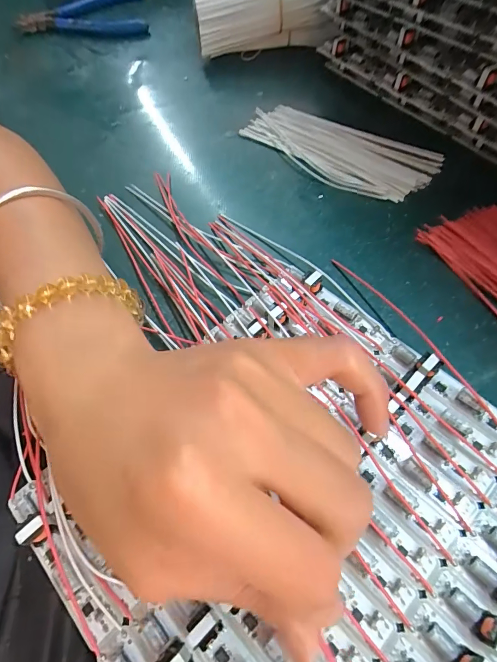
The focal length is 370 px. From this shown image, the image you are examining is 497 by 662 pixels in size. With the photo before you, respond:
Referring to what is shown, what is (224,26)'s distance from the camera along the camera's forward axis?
309mm

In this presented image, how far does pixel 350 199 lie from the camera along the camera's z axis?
252mm

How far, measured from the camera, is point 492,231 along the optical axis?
23.0 cm

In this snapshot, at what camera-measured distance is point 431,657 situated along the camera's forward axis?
136 millimetres

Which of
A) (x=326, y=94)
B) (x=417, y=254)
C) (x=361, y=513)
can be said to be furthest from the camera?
(x=326, y=94)

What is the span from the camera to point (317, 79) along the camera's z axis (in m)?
0.336

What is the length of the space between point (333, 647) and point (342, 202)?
0.783 feet

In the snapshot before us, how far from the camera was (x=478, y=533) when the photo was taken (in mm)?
154

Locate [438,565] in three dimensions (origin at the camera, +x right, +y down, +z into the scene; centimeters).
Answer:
(7.7, 9.6, 14.9)

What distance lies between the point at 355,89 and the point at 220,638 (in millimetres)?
393

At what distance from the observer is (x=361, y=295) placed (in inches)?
8.52

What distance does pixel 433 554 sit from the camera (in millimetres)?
151

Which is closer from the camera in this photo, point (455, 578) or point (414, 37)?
point (455, 578)

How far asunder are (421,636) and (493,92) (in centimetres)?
29.4

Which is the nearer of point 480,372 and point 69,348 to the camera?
point 69,348

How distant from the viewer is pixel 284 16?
0.297 metres

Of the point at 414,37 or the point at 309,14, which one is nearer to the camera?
the point at 414,37

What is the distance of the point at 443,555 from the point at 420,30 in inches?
12.55

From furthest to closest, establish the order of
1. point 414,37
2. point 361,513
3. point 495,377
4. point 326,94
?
1. point 326,94
2. point 414,37
3. point 495,377
4. point 361,513

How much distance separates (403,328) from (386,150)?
147 mm

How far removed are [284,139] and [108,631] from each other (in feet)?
1.017

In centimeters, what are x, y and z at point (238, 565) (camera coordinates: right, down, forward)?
(-0.2, 5.6, 8.7)

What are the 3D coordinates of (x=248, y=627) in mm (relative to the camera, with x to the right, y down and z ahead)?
(0, 116, 143)
